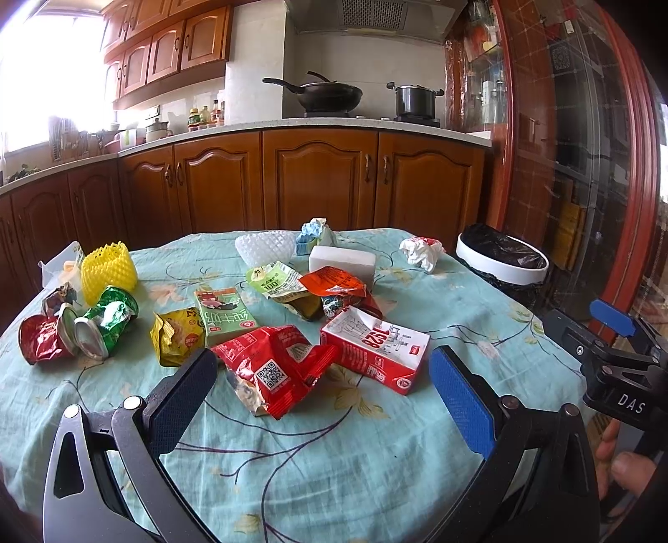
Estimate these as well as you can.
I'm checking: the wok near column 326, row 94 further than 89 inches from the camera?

no

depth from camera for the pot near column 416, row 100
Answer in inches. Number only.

36.4

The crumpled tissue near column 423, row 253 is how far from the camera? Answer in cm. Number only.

36.3

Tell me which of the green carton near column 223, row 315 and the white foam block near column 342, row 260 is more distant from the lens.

white foam block

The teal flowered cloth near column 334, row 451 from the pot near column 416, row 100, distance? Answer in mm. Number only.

1275

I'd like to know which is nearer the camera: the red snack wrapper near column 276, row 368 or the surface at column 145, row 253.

red snack wrapper near column 276, row 368

